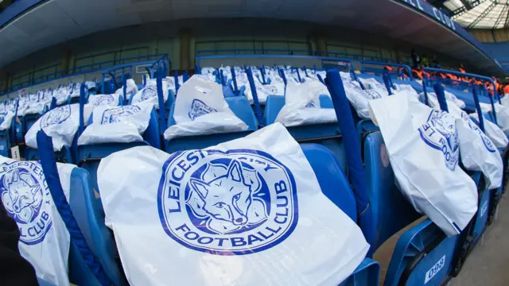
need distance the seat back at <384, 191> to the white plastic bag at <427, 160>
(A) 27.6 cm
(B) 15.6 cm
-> B
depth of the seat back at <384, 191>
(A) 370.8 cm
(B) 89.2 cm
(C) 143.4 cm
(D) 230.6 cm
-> B
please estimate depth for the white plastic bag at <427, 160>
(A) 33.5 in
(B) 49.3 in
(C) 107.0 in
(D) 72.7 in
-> A
